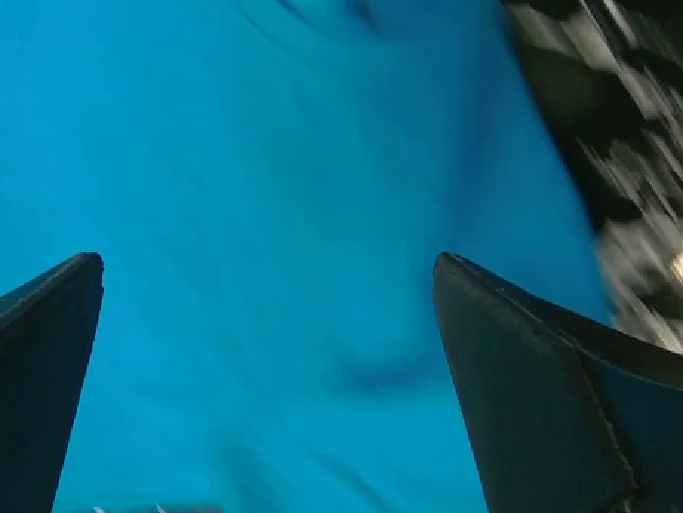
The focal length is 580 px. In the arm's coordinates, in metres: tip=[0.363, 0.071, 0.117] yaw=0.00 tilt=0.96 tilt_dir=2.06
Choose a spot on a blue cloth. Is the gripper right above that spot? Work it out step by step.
Blue cloth: at (175, 54)
Going straight down, the gripper lands at: (390, 234)
Error right in the picture ≈ -0.101 m
Error up in the picture ≈ 0.076 m
Picture right, in the arm's axes = (cos(yaw), sin(yaw)) = (cos(0.00), sin(0.00)) = (1.000, 0.000)
Picture up, in the arm's axes = (-sin(yaw), cos(yaw)) = (0.000, 1.000)
Move = error right × picture right + error up × picture up = -0.101 × (1.000, 0.000) + 0.076 × (0.000, 1.000) = (-0.101, 0.076) m
Goal = tip + move = (0.363, 0.071) + (-0.101, 0.076) = (0.262, 0.147) m
Length of the move = √((-0.101)² + 0.076²) = 0.126 m
Lined up (within 0.02 m)? 0.126 ≥ 0.02, so no
